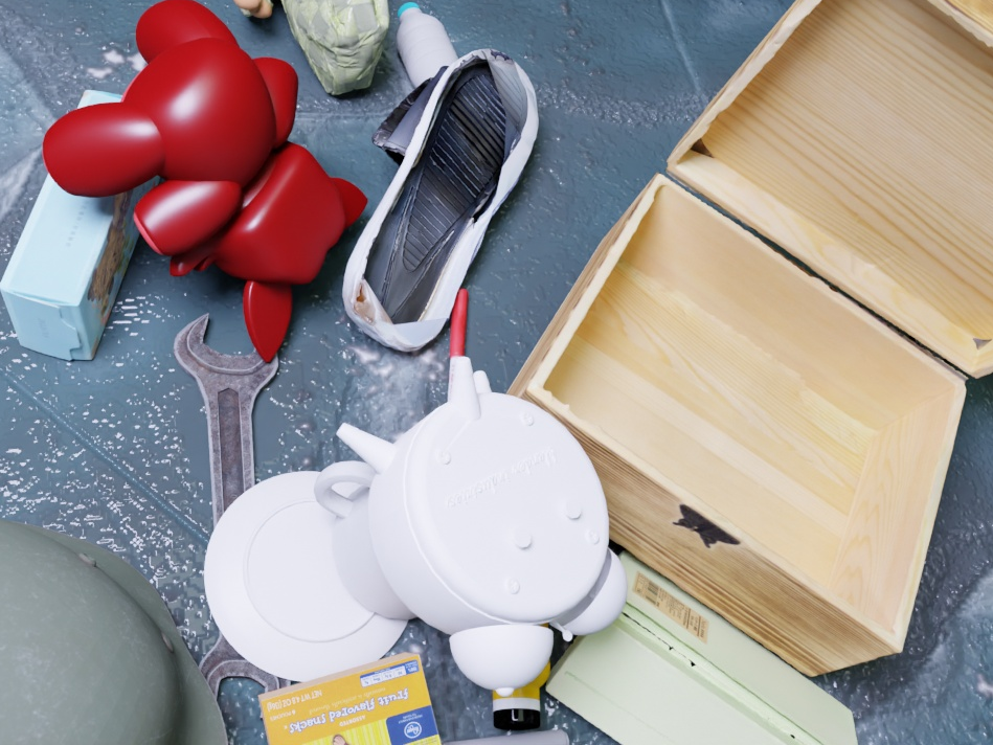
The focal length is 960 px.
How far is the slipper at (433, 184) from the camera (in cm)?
72.4
